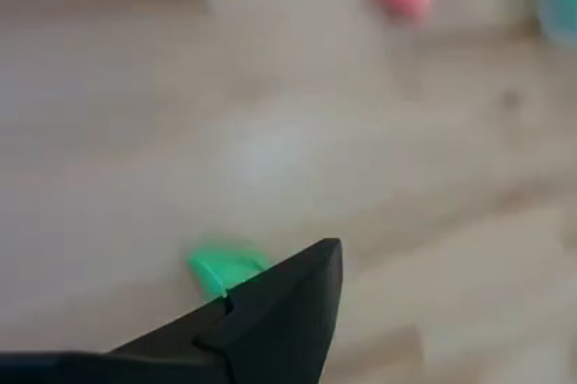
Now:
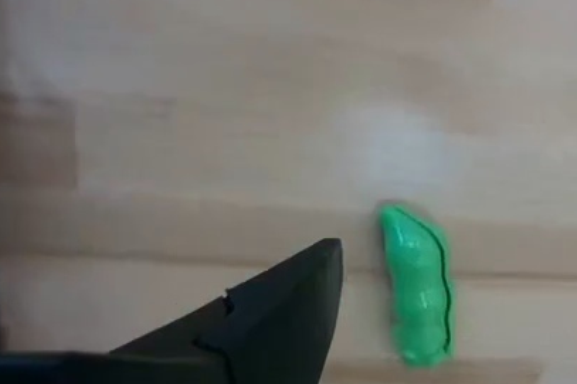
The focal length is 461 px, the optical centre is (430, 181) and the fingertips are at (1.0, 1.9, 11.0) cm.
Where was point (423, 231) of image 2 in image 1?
[240, 259]
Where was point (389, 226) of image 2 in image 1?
[200, 269]
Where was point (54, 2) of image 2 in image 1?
out of view
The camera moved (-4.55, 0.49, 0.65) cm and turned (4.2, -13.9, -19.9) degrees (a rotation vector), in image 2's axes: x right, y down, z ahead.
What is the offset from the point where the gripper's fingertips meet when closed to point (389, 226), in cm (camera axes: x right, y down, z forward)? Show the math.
Same point in image 1: (200, 269)
Lens distortion: small
With the camera's turn undone = (200, 269) rotated by (-4.2, 13.9, 19.9) degrees = (303, 235)
Disparity in x = 303 - 389 = -86 px
Pixels from centre = 303 - 430 = -127 px
Depth = (focal length · move right - pixels from centre · move ahead) / disparity = (461 · (-4.55) - (-127) · 0.65) / (-86) = (-2097.55 - (-82.55)) / (-86) = -2015 / (-86) = 23.4 cm
Right of the camera = (x - centre x) · depth / focal length = (389 - 430) · 23.4 / 461 = -2.1 cm
Down from the camera = (y - centre y) · depth / focal length = (226 - 181) · 23.4 / 461 = 2.3 cm
Offset = (right, down, depth) - fingertips = (-2.1, 2.3, 23.4) - (1.0, 1.9, 11.0) = (-3.1, 0.4, 12.4) cm
Between the fingers? no
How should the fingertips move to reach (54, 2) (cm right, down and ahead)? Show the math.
Same point in image 1: out of view, so can't triangulate
Depth by eye ≈ 17.8 cm
Right of the camera ≈ -14.8 cm
Down from the camera ≈ -7.1 cm
Offset = (right, down, depth) - fingertips = (-14.8, -7.1, 17.8) - (1.0, 1.9, 11.0) = (-15.8, -9.0, 6.8) cm
Between the fingers? no
